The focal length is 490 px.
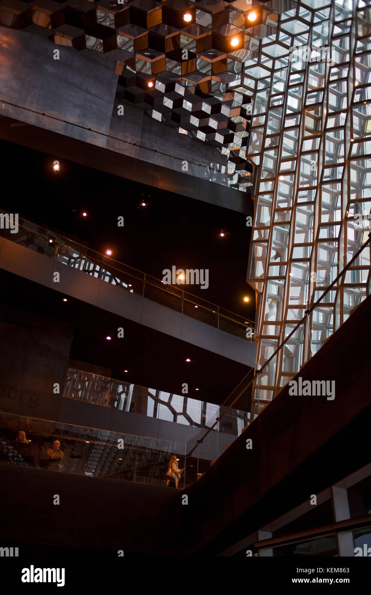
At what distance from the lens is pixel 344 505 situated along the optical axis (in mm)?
6590

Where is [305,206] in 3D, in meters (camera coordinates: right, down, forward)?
(3.68, -2.79, 15.02)

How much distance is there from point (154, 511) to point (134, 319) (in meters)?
6.10

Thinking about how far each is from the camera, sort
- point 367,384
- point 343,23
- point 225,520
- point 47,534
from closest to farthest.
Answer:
point 367,384, point 225,520, point 47,534, point 343,23

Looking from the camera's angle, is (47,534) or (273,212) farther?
(273,212)

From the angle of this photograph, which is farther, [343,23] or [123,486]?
[343,23]

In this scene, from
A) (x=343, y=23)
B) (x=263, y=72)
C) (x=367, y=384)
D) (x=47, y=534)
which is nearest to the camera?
(x=367, y=384)

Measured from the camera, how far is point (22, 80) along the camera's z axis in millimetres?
17344

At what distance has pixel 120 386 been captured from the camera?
681 inches

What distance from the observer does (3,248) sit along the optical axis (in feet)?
45.2

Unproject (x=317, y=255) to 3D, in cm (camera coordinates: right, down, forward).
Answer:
(365, -116, 1360)

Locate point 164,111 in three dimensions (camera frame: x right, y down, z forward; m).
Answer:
(-0.94, -8.28, 21.77)

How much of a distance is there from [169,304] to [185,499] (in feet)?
23.5

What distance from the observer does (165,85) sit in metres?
19.8

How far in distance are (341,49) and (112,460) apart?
1337 cm

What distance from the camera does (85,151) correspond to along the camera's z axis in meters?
15.6

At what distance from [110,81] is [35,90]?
3452 mm

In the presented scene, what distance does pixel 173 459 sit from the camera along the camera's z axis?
42.1ft

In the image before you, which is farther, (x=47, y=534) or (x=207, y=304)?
(x=207, y=304)

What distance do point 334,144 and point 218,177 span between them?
4624 mm

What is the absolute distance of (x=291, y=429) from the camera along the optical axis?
6.87 m

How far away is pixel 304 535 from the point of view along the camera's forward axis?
7.22 metres

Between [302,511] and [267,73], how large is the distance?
49.2 ft
